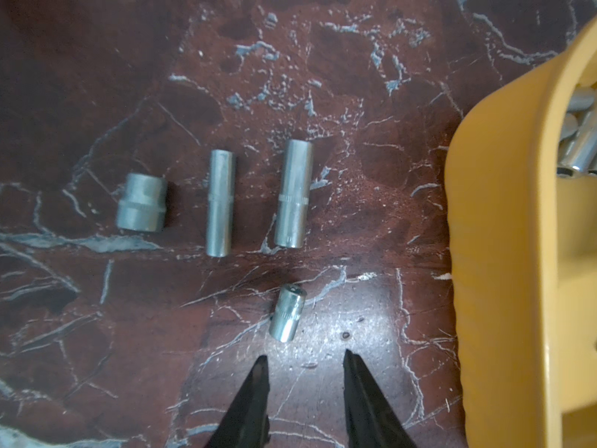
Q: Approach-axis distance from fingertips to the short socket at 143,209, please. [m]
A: 0.037 meters
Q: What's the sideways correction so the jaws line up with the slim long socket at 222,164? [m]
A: 0.039 meters to the left
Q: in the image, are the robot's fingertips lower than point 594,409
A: no
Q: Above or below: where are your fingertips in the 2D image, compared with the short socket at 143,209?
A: below
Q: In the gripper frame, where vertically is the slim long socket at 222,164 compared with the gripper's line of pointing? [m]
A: 0.059 meters up
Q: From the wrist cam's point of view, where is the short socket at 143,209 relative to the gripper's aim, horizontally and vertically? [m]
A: 0.071 meters to the left, 0.044 meters up
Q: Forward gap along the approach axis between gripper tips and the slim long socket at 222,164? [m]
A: 0.053 meters
